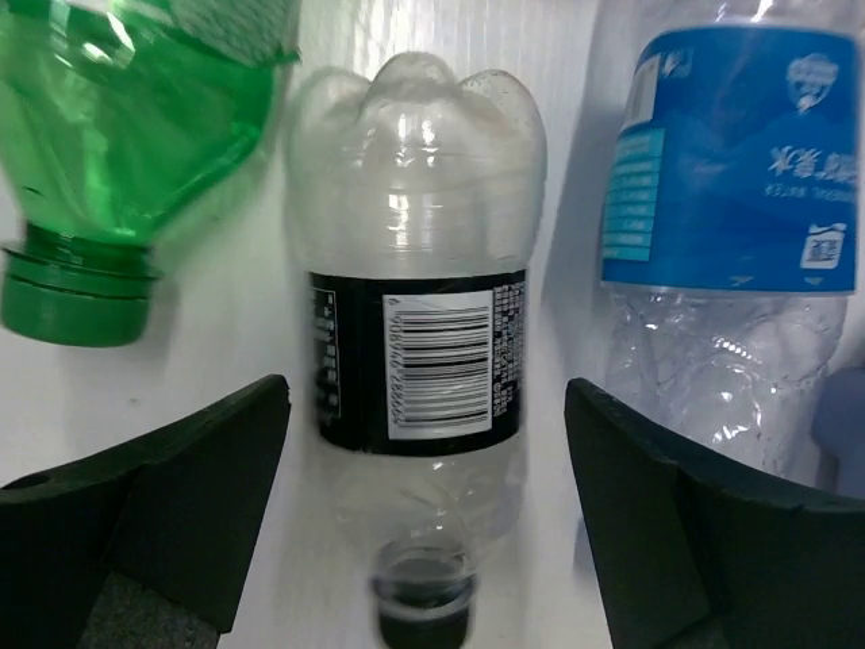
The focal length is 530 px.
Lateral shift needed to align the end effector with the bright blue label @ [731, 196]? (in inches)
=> 3.0in to the right
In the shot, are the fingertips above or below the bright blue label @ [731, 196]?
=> below
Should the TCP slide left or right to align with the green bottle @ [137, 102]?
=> left
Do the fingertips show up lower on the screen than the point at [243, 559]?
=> no
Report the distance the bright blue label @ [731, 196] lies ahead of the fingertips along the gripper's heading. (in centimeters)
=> 2.7cm
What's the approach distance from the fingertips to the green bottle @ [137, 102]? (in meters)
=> 0.017m
